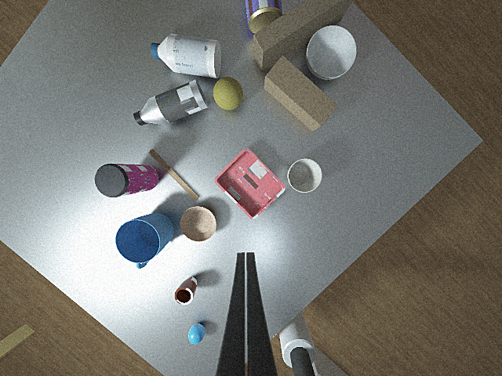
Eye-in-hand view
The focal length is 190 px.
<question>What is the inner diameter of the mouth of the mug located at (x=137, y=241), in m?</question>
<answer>0.097</answer>
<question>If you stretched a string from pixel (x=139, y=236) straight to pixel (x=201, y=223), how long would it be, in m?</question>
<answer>0.164</answer>
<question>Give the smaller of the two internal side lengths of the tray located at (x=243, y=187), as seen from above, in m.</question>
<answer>0.104</answer>
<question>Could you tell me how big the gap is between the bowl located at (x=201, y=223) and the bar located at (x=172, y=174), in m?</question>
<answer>0.020</answer>
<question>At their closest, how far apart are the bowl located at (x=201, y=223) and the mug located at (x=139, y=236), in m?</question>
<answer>0.029</answer>
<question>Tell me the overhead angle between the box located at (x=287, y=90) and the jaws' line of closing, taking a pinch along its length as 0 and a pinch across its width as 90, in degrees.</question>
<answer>41</answer>
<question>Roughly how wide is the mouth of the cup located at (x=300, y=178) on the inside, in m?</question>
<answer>0.071</answer>
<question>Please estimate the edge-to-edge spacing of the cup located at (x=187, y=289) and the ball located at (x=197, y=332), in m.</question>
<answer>0.091</answer>
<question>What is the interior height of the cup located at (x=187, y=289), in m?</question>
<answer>0.054</answer>
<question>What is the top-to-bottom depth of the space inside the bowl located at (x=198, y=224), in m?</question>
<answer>0.023</answer>
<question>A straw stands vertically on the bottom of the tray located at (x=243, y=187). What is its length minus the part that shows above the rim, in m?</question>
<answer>0.024</answer>
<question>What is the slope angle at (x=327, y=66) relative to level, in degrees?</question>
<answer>0</answer>
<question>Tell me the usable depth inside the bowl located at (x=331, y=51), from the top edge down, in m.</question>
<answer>0.035</answer>
